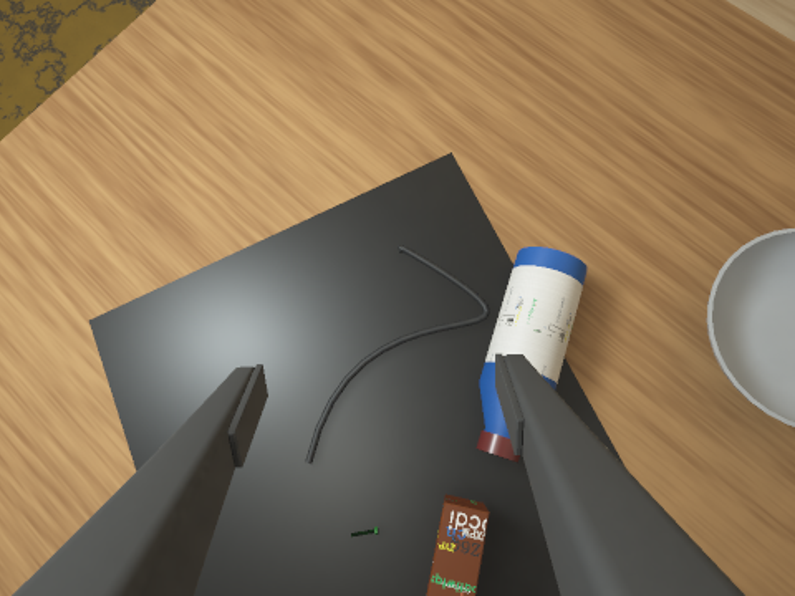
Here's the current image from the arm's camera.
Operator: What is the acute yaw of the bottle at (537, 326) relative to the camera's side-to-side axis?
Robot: 72°.
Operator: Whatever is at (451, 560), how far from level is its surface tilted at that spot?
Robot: 0°.
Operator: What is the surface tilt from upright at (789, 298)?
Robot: 90°.
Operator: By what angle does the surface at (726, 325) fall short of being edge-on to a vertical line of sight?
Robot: 56°.
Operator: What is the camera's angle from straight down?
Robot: 15°.
